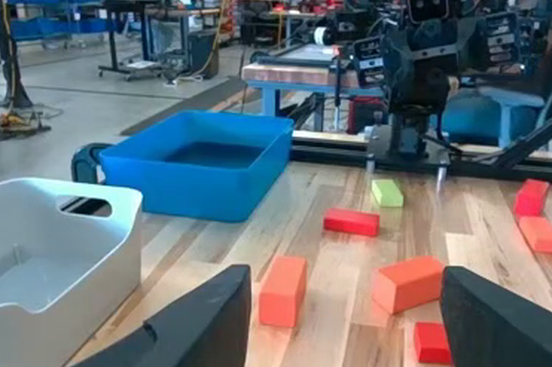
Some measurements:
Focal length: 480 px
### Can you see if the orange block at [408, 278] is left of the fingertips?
no

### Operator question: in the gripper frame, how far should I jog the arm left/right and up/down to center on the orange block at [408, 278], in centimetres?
7.0 to the right and 13.9 down

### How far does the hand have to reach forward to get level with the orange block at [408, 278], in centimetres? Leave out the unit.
26.2

